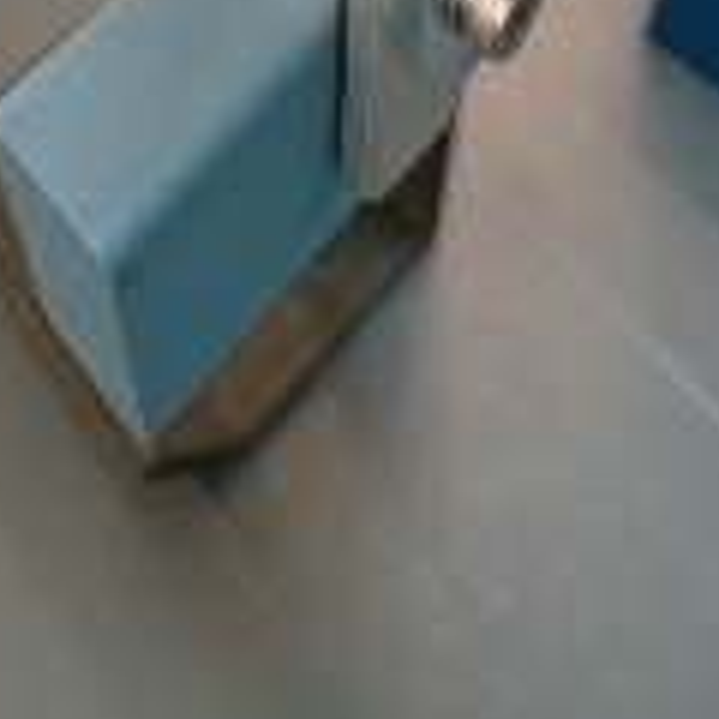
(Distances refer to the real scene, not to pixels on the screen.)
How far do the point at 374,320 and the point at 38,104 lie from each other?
0.155 metres

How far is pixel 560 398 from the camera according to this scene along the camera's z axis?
0.865ft

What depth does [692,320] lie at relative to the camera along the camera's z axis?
0.274 meters

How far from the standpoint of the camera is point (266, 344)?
0.842 ft

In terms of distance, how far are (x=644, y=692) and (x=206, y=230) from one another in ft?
0.518

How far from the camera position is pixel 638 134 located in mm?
296

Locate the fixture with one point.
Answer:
[194,410]

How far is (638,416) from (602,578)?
3.7 centimetres

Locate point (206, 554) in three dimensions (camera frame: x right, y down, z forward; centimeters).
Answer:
(-4.0, 3.7, 24.3)

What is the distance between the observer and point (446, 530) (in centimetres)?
24.9

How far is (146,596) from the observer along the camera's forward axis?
0.238m

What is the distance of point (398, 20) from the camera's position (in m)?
0.123

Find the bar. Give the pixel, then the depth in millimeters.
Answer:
(218, 86), 125 millimeters

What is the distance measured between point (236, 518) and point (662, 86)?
17.0cm

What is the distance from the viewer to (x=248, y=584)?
9.49 inches

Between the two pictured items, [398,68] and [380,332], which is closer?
[398,68]

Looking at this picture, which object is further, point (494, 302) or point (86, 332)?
point (494, 302)

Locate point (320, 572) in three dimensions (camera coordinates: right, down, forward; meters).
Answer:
(-0.010, 0.040, 0.243)

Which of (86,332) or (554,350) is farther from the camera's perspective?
(554,350)
